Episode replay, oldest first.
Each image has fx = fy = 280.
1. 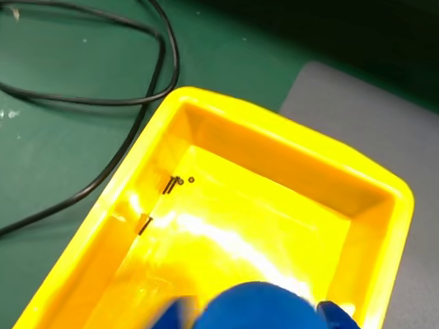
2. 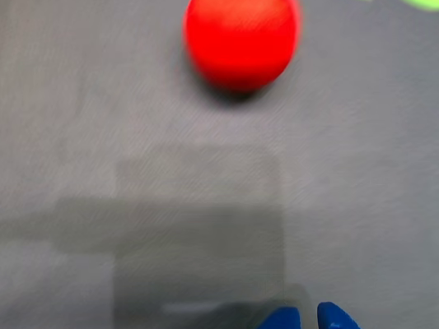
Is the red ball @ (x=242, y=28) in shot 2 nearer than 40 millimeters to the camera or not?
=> No
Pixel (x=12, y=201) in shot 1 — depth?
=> About 212 millimeters
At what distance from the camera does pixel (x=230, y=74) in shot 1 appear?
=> About 251 millimeters
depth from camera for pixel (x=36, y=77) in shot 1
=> About 248 millimeters
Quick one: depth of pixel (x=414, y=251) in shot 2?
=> About 116 millimeters
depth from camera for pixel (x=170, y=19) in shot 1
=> About 274 millimeters
